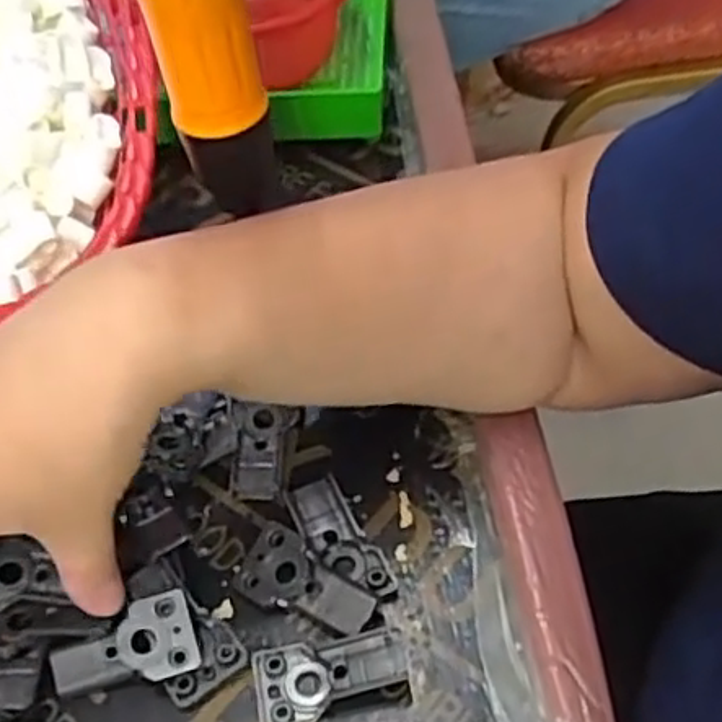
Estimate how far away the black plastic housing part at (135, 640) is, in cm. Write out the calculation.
Edge pixels: (50, 670), (195, 627)
True span ≈ 6.0 cm
Span in pixels = √((195 − 50)² + (670 − 627)²) = 151 px
Focal length ≈ 940 px
Distance from the camera = focal length × true span ÷ span in pixels = 940 × 6.0 ÷ 151 = 37.4 cm
